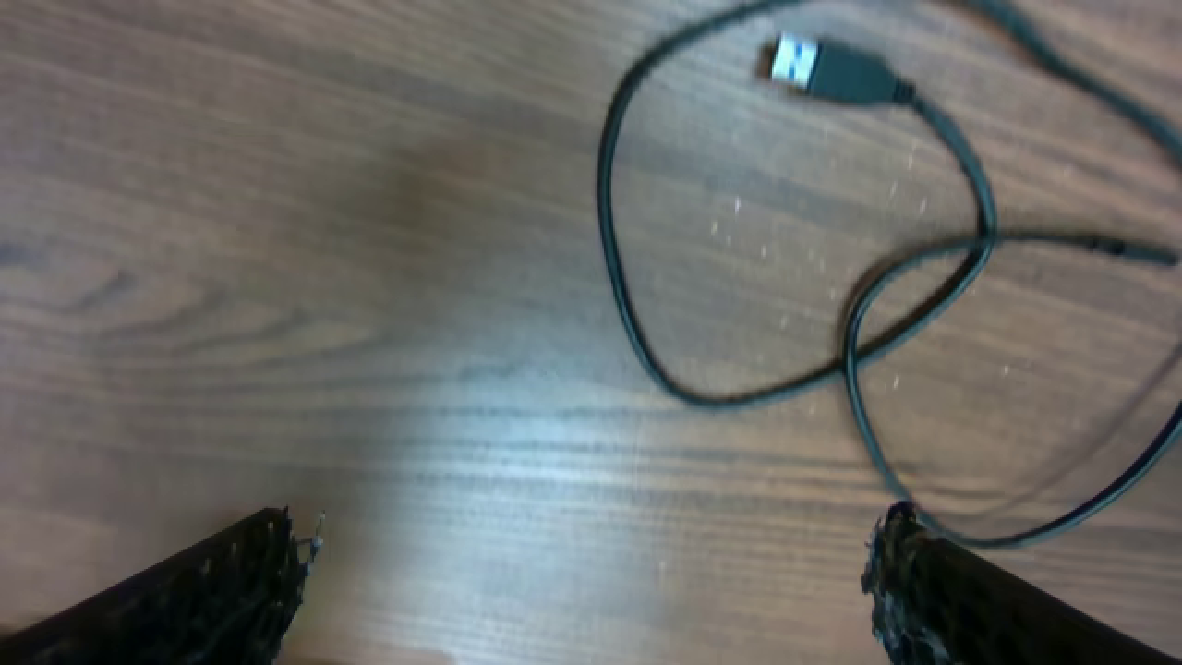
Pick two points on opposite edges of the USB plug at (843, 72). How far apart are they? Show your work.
True size ≈ 1.5 cm
Edge pixels: (837, 100), (850, 47)
Size in the image = √((850 − 837)² + (100 − 47)²) = 55 px
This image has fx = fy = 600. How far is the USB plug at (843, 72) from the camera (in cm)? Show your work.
Distance = focal length × true size ÷ size in the image = 600 × 1.5 ÷ 55 = 16.4 cm
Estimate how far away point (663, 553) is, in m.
0.27
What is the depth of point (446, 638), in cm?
28.8
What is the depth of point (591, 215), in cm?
20.7
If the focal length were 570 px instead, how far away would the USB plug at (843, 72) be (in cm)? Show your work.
Distance = focal length × true size ÷ size in the image = 570 × 1.5 ÷ 55 = 15.5 cm
